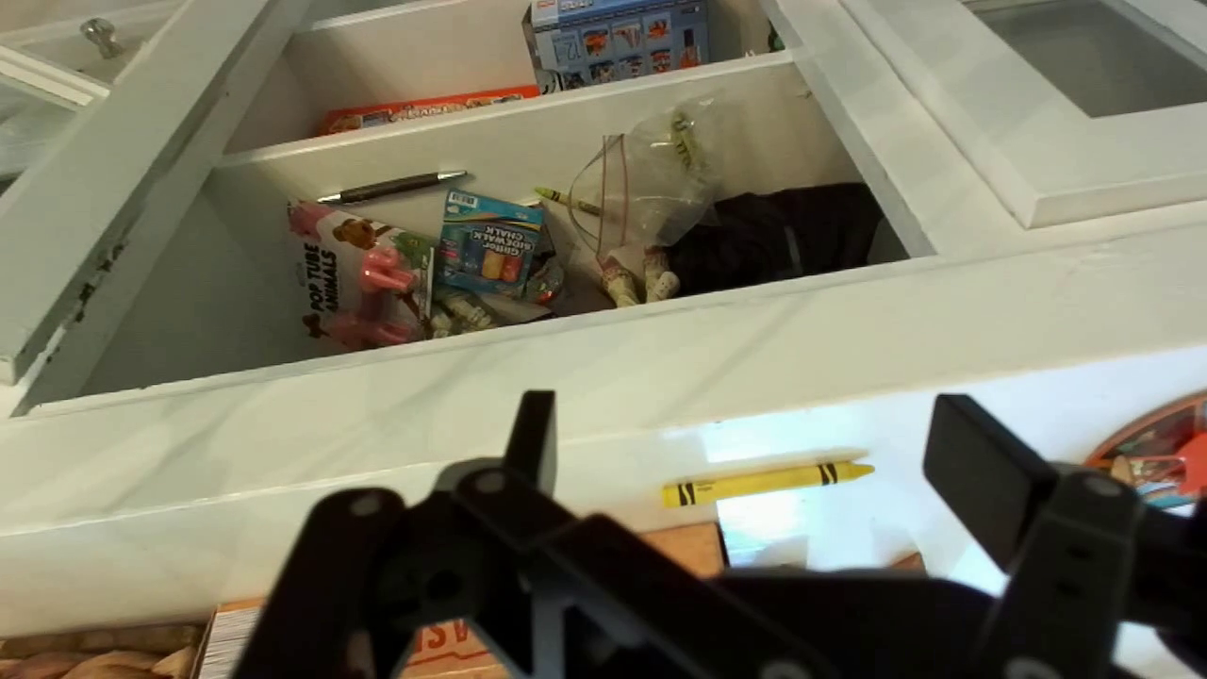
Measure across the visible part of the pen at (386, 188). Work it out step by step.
Real size ≈ 13.6 cm
Opposite edges: (319, 202), (466, 172)
Apparent size = √((466 − 319)² + (202 − 172)²) = 150 px
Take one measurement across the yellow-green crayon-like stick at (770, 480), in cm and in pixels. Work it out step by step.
Real size ≈ 8.9 cm
Opposite edges: (663, 496), (873, 466)
Apparent size = √((873 − 663)² + (496 − 466)²) = 212 px
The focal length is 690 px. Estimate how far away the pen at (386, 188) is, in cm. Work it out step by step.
Depth = focal length × real size / apparent size = 690 × 13.6 / 150 = 62.6 cm
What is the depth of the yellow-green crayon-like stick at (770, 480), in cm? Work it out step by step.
Depth = focal length × real size / apparent size = 690 × 8.9 / 212 = 29.0 cm
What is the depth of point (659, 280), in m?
0.65
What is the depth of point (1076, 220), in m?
0.35
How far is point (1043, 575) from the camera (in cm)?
8.7
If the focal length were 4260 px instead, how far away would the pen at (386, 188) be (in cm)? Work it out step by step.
Depth = focal length × real size / apparent size = 4260 × 13.6 / 150 = 386.2 cm
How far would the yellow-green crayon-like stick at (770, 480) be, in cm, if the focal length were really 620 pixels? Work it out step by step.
Depth = focal length × real size / apparent size = 620 × 8.9 / 212 = 26.0 cm
